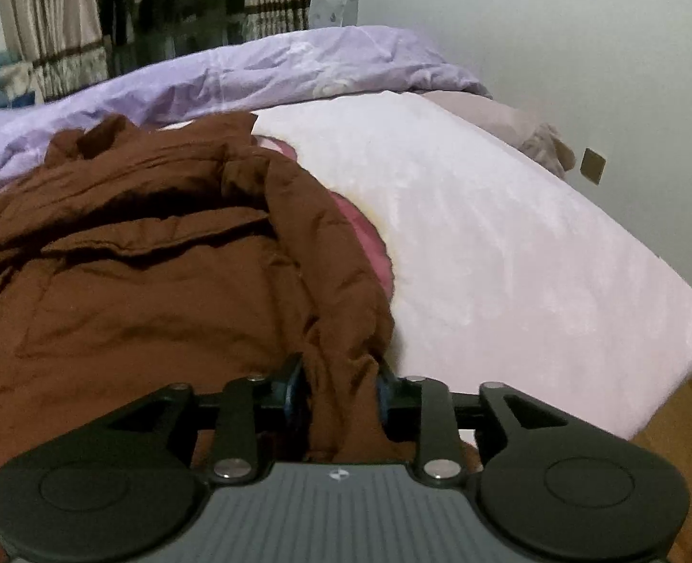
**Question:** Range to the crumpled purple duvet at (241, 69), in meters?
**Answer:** 0.568m.

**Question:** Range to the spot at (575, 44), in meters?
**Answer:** 0.765m.

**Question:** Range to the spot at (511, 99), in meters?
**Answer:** 1.132m.

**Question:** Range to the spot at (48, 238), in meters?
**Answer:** 0.214m.

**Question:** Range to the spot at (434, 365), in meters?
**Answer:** 0.167m.

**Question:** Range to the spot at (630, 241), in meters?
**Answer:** 0.244m.

